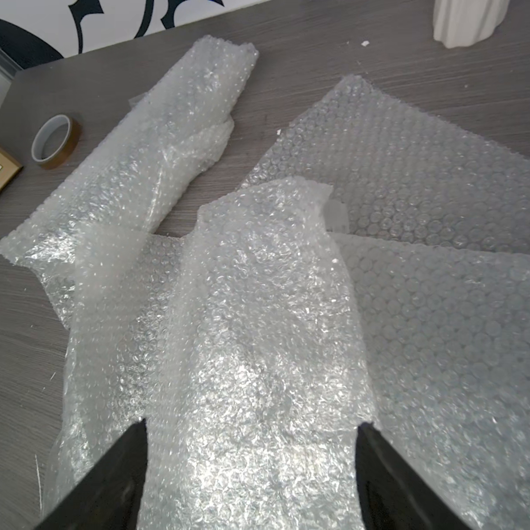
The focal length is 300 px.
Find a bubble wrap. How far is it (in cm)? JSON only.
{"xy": [166, 142], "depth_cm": 29.0}
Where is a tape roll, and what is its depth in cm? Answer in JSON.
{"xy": [51, 160], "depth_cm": 46.4}
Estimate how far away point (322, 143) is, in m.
0.299
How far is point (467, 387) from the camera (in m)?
0.196
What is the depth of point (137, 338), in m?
0.282
